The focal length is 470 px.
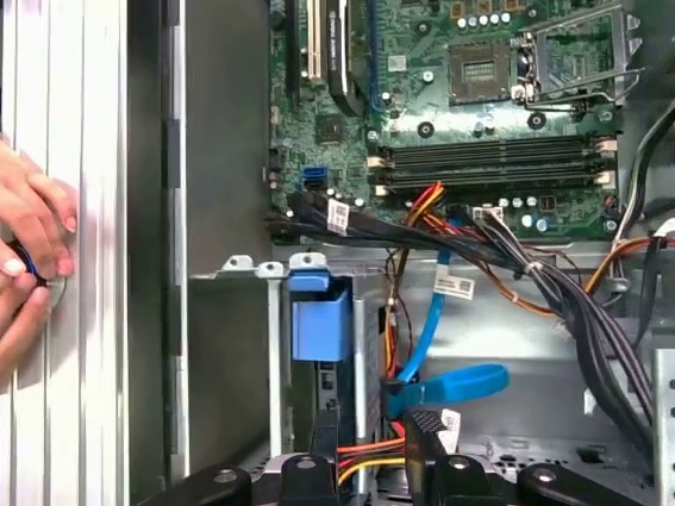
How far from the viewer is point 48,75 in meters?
0.45

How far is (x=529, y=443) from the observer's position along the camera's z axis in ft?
1.08

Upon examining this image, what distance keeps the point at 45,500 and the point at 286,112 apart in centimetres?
41.8

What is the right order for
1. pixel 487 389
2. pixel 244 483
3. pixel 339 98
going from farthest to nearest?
pixel 339 98 → pixel 487 389 → pixel 244 483

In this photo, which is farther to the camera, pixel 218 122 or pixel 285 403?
pixel 218 122

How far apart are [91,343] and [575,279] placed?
1.337 ft

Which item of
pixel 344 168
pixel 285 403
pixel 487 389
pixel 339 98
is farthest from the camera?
pixel 344 168

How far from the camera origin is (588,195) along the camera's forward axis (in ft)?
1.01

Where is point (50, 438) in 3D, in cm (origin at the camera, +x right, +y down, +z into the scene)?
(-26.8, 17.4, 44.1)

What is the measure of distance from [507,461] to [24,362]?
43.5 centimetres

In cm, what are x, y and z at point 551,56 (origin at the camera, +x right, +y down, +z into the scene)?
(14.5, -13.3, 31.4)

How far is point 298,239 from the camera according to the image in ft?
1.18

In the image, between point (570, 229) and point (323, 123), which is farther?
point (323, 123)

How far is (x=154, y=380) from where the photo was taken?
8.29 inches

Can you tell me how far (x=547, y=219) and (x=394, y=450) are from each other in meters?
0.19

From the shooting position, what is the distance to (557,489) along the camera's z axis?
10.2 centimetres

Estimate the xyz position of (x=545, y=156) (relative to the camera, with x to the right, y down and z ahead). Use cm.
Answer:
(13.7, -6.3, 30.7)

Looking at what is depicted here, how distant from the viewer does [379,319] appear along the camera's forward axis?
0.27 meters

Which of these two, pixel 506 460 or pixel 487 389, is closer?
pixel 487 389

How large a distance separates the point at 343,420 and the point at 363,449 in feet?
0.05

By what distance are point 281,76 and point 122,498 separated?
1.276ft

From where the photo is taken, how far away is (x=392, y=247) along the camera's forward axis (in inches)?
11.03

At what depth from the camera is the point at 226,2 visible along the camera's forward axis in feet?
0.94
